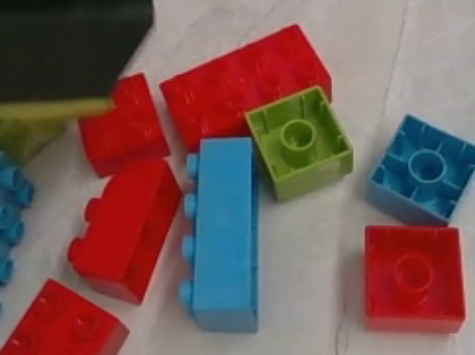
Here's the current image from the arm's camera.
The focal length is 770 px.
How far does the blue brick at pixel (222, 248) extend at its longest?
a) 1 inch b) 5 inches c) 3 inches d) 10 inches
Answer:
c)
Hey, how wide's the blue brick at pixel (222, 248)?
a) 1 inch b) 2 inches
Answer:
a)
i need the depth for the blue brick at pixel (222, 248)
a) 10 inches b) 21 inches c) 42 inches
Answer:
a)
